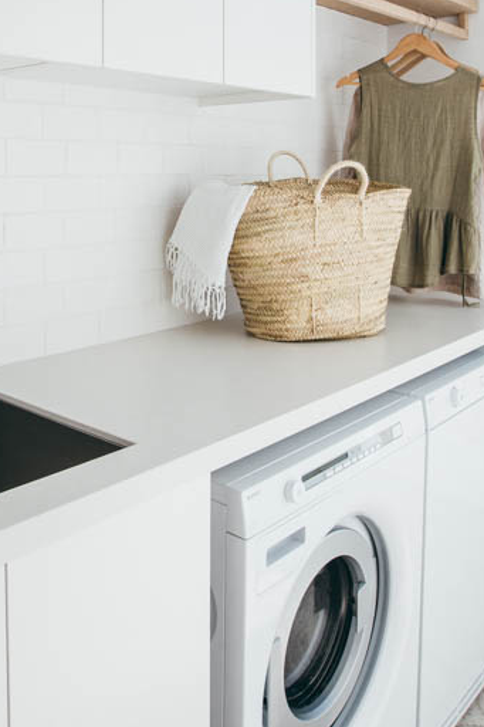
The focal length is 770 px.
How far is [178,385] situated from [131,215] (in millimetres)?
533

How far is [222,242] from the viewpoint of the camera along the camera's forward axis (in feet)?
5.66

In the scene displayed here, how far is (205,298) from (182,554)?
0.86 m

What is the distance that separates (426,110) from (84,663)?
1828mm

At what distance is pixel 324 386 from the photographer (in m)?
1.49

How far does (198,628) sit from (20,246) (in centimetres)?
81

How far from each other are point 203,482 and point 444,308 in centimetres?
138

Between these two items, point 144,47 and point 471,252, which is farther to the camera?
point 471,252

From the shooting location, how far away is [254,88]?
5.20ft

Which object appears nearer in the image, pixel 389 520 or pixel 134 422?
pixel 134 422

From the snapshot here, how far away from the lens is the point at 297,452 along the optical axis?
4.44 ft

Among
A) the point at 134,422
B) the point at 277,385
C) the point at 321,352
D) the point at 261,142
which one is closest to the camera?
the point at 134,422

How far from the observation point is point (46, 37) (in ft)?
3.74

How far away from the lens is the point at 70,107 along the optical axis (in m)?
1.60

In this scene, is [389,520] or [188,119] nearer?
[389,520]

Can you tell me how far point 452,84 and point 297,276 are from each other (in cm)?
90

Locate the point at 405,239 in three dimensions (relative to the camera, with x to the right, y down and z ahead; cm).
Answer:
(49, -39, 238)

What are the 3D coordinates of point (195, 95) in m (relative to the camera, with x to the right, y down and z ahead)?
(-0.11, -0.65, 1.79)

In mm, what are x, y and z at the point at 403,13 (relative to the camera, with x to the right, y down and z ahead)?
(497, -1059, 2241)

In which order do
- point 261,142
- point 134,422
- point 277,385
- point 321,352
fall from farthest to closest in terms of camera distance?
point 261,142, point 321,352, point 277,385, point 134,422

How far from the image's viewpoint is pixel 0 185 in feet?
4.93

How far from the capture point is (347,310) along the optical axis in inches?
73.6

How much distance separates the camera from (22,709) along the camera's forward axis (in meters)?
0.98
